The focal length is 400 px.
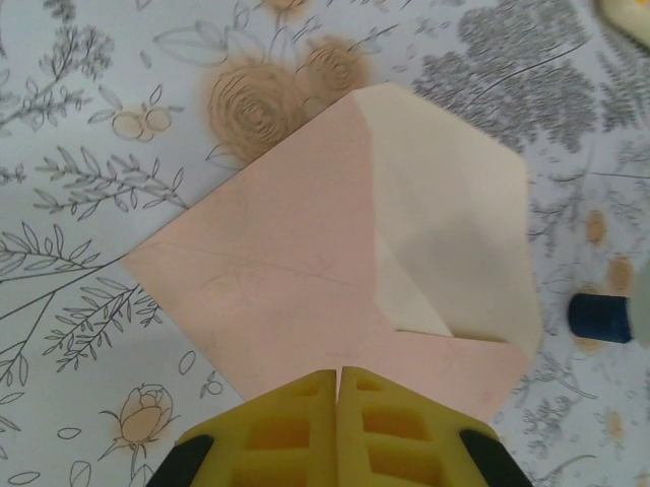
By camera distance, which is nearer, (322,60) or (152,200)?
(152,200)

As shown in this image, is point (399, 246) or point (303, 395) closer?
point (303, 395)

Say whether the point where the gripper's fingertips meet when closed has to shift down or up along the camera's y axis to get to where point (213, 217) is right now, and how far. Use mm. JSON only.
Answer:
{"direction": "up", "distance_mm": 44}

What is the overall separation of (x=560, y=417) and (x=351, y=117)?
0.20m

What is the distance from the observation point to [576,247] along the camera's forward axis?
233 millimetres

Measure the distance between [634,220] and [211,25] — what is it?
279 mm

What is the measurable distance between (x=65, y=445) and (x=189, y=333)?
49 mm

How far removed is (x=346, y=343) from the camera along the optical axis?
16.4cm

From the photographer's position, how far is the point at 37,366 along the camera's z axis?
0.12 metres

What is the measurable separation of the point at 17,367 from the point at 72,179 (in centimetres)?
6.1

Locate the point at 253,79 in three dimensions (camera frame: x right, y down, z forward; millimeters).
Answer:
(-30, -65, 157)

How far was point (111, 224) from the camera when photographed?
132mm

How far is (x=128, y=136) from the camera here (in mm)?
136

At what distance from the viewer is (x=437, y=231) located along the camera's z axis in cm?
18.6

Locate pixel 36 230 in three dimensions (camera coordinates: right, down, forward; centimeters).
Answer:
(-9.2, -0.4, 12.4)

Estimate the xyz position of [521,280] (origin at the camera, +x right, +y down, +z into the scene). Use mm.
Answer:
(103, 19, 210)

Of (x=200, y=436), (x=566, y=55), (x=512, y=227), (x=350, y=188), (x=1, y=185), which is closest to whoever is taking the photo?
(x=200, y=436)

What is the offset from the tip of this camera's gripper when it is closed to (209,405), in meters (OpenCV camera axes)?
(-0.045, 0.024, 0.048)

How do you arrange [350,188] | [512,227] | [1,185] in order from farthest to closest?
[512,227] > [350,188] > [1,185]

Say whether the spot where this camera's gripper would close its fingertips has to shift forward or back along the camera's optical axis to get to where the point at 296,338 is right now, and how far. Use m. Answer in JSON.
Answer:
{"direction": "forward", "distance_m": 0.062}

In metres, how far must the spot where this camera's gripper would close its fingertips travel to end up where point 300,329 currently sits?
0.06

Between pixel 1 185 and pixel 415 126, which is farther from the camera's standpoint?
pixel 415 126

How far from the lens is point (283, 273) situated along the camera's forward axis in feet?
0.51

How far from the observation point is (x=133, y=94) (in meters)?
0.14

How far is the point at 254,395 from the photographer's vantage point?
148 mm

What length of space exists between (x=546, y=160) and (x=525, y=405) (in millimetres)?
136

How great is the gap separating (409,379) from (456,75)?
5.98 inches
